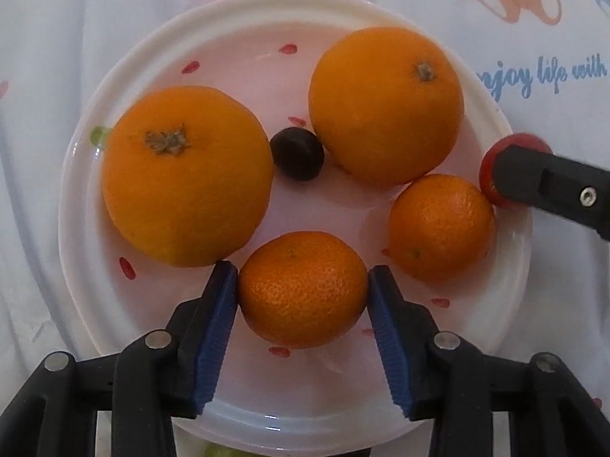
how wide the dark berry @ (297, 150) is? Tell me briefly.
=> Probably around 2.3 centimetres.
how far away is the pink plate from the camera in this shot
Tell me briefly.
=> That's 15.6 centimetres.
